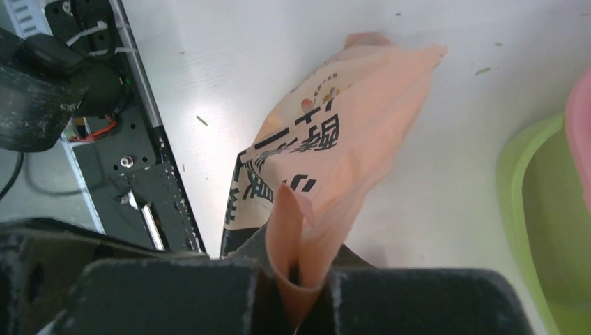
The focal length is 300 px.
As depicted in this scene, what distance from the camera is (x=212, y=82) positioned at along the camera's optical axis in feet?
1.110

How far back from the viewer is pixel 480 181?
1.085ft

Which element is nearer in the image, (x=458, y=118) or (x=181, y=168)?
(x=458, y=118)

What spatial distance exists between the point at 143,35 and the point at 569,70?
0.451 metres

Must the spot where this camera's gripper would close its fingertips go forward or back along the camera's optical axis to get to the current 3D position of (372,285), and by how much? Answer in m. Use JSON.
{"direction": "back", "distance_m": 0.117}

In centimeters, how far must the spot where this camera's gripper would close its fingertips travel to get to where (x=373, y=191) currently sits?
21.6

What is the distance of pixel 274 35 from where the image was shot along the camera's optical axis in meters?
0.321

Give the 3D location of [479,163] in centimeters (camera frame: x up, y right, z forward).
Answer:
(0.4, 19.9, 32.7)

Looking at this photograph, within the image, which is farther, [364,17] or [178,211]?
[178,211]

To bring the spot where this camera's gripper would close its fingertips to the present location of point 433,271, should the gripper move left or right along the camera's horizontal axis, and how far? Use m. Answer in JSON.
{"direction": "right", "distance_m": 0.017}

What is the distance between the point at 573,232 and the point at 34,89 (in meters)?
0.528

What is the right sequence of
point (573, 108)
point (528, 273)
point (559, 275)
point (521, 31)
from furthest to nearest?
point (559, 275) > point (521, 31) > point (528, 273) > point (573, 108)

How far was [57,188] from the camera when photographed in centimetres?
38.1

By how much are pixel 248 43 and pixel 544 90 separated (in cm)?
31.3

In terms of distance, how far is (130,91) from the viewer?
0.337m

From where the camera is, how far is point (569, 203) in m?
0.324

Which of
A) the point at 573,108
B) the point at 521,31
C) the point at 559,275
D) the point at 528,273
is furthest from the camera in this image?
the point at 559,275

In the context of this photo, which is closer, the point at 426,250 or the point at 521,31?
the point at 521,31

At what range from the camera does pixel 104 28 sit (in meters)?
0.328

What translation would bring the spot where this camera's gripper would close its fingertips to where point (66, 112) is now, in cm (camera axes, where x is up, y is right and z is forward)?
(6.3, -18.9, 9.5)

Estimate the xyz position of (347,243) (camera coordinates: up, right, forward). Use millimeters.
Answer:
(-91, 59, 362)

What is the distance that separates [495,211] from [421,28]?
0.217 m

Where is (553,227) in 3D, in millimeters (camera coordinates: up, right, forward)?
(-67, 286, 332)

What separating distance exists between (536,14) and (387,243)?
27.9cm

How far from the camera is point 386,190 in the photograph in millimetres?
344

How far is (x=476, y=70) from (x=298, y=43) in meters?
0.187

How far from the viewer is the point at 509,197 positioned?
0.871ft
